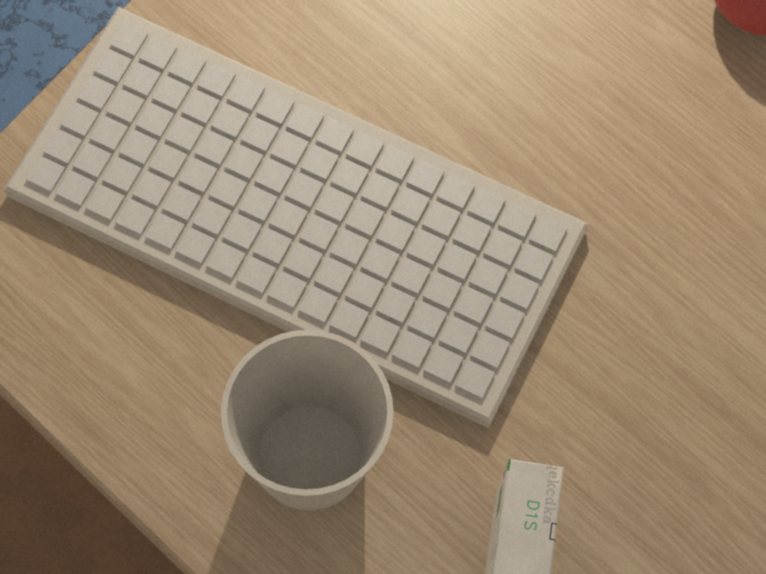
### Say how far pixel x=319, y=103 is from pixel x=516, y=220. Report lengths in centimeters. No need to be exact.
About 13 centimeters.

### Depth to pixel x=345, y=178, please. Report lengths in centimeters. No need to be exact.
About 100 centimeters.

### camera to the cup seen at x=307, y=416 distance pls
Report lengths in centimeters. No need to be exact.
About 97 centimeters.

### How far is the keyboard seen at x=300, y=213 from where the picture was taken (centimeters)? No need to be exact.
About 99 centimeters.

